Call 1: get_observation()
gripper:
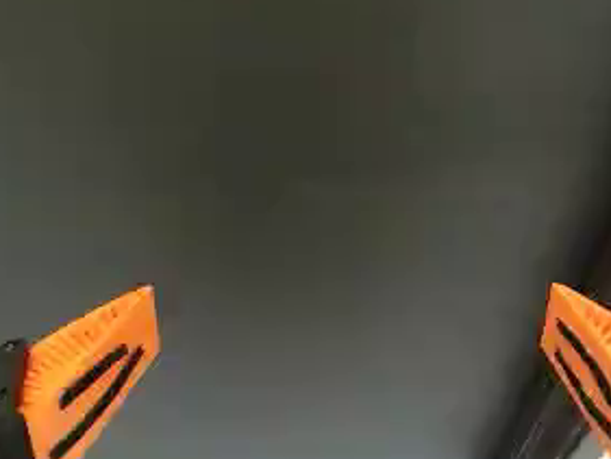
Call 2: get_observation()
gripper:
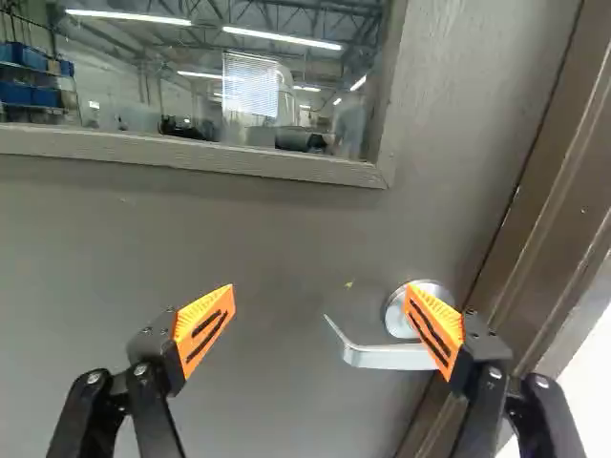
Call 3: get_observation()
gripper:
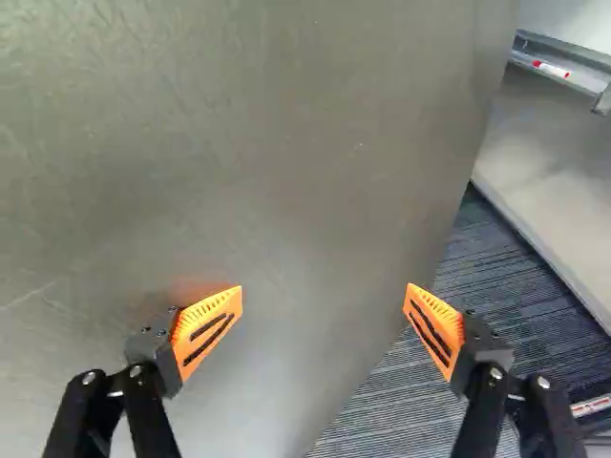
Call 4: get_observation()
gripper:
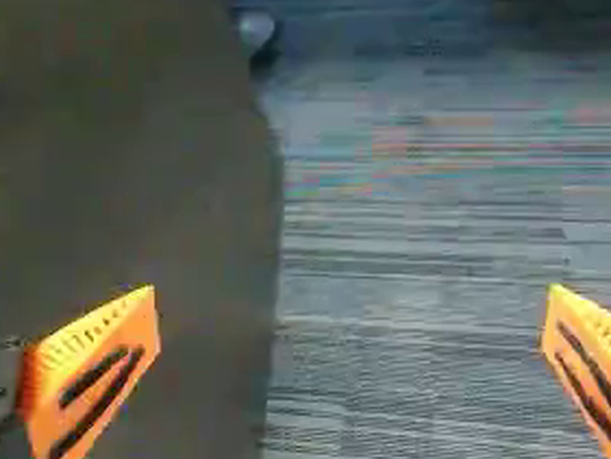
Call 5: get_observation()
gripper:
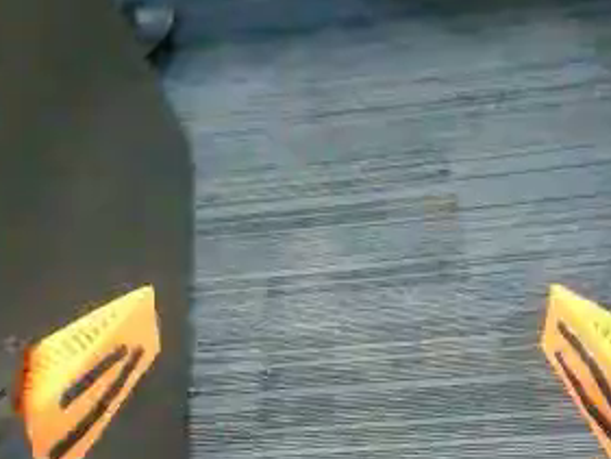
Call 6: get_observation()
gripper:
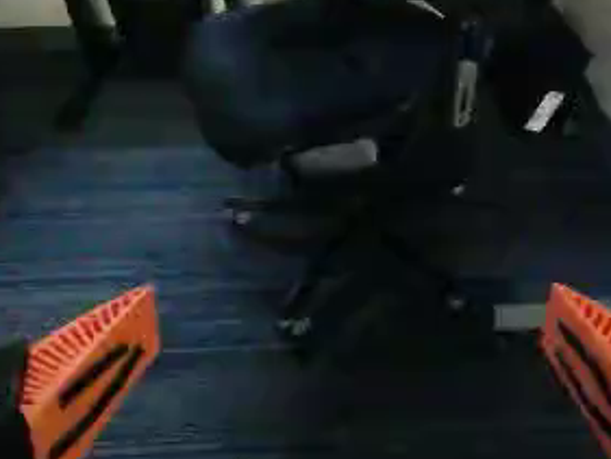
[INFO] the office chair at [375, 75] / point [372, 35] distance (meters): 0.14
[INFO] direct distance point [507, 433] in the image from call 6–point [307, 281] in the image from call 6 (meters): 0.49
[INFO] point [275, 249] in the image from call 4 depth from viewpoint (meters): 1.15
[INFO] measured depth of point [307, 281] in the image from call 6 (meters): 1.16
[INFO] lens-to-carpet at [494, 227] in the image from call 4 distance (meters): 1.12
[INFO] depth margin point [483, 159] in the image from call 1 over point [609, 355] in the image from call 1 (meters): 0.25
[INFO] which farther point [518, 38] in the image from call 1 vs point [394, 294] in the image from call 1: point [394, 294] in the image from call 1
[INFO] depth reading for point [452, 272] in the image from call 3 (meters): 1.01
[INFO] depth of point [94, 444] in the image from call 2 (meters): 0.08
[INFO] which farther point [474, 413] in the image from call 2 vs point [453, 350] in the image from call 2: point [453, 350] in the image from call 2
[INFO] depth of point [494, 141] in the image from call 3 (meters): 1.12
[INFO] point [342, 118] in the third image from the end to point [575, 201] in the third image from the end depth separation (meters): 0.28
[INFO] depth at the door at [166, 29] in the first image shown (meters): 0.31
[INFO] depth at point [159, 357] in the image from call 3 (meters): 0.11
